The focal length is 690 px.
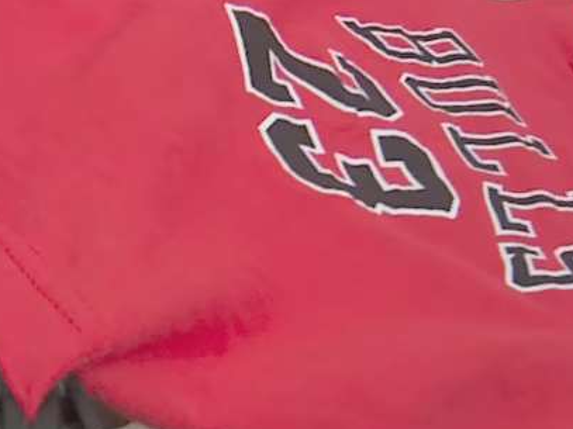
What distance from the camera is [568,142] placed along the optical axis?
0.384 m

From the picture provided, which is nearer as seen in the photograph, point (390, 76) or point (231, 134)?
point (231, 134)

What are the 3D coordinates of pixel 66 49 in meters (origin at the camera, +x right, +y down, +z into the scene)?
(-0.073, -0.058, 0.239)

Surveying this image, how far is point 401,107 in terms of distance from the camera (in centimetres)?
33.2

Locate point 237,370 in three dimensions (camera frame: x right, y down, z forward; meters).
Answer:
(-0.011, 0.040, 0.182)

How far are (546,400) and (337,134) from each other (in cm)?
11.9

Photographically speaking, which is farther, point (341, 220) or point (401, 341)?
point (341, 220)

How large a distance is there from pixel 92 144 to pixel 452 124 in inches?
7.16

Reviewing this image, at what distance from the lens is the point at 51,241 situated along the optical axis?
17.4cm

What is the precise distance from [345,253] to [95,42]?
0.113 meters

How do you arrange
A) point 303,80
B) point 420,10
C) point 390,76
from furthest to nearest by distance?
point 420,10 > point 390,76 > point 303,80

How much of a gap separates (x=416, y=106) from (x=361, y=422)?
0.586 ft

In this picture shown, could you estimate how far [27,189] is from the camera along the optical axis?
0.186 m

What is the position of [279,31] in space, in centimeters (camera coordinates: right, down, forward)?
(-0.5, -7.5, 31.8)

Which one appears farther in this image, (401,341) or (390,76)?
(390,76)

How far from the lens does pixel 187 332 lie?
175mm

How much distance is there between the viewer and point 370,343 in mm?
217

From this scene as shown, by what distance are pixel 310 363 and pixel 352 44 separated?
18.6 cm

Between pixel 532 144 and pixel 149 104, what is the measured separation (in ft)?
0.654

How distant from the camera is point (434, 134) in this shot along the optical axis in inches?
13.00

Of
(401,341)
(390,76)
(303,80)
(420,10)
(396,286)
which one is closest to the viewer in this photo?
(401,341)

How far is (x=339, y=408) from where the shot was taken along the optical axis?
19.0cm

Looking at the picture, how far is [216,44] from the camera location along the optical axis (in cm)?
28.3
